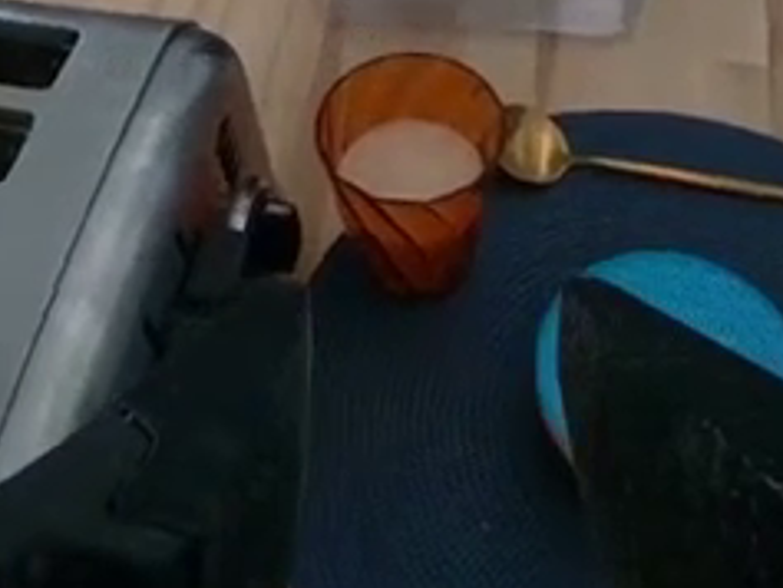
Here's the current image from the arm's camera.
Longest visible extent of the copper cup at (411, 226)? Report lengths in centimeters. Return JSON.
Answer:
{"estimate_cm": 12.3}
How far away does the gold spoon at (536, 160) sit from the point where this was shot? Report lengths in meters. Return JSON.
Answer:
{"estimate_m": 0.609}
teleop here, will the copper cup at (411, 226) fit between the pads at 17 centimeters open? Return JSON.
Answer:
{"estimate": true}
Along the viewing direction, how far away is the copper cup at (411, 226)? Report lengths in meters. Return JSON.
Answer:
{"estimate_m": 0.499}
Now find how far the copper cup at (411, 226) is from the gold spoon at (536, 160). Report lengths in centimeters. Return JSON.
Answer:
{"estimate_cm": 13.7}
